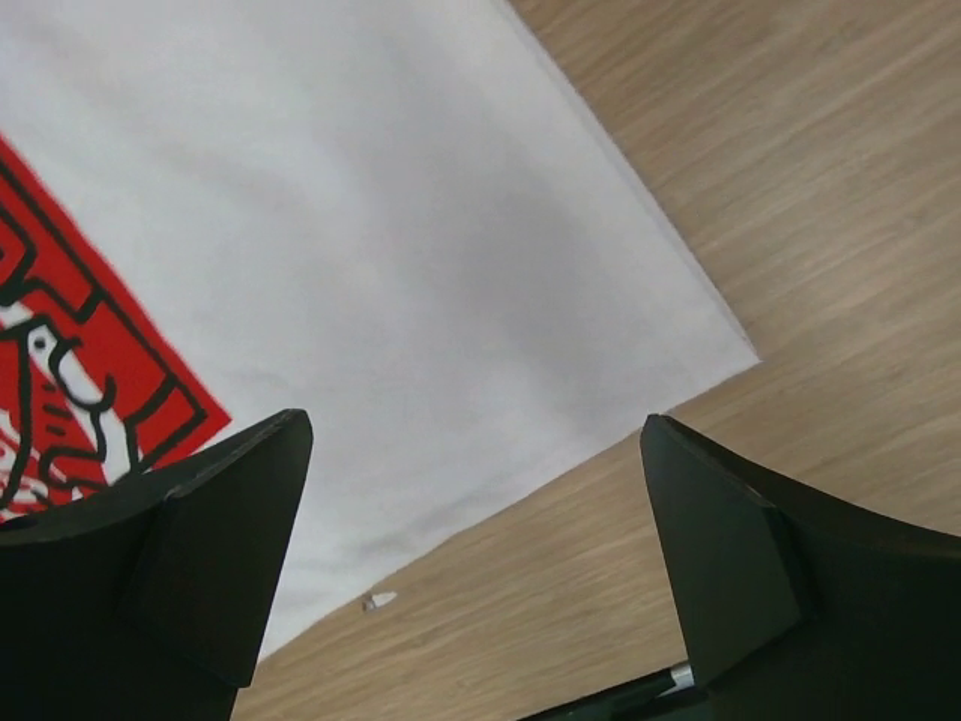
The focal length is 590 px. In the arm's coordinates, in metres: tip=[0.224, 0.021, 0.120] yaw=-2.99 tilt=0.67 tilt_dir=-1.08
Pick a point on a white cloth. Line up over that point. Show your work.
White cloth: pixel (362, 206)
Where the gripper would land: (542, 342)
Error right in the picture ≈ -0.080 m
Error up in the picture ≈ 0.056 m
Picture right, in the arm's axes = (cos(yaw), sin(yaw)) = (cos(-2.99), sin(-2.99)) = (-0.989, -0.151)
Picture up, in the arm's axes = (-sin(yaw), cos(yaw)) = (0.151, -0.989)
Move = error right * picture right + error up * picture up = -0.080 * (-0.989, -0.151) + 0.056 * (0.151, -0.989) = (0.088, -0.043) m
Target = tip + move = (0.224, 0.021) + (0.088, -0.043) = (0.312, -0.022) m
Distance to move = sqrt(0.088^2 + (-0.043)^2) = 0.098 m
Lined up already (within 0.02 m)? 0.098 >= 0.02, so no
